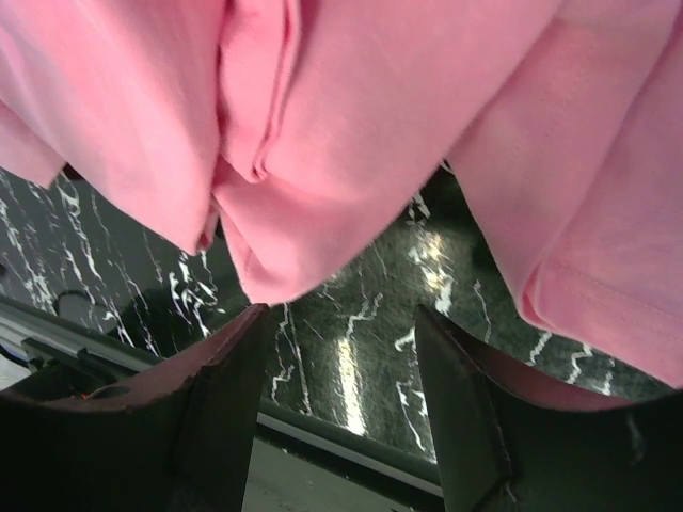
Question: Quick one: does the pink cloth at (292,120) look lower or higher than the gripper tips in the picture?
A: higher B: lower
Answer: A

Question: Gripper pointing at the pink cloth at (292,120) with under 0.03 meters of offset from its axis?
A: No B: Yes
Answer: A

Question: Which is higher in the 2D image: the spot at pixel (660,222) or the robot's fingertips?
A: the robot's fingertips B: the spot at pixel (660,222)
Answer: B

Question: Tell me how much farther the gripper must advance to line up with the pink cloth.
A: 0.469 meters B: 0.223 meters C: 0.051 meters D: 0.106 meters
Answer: C

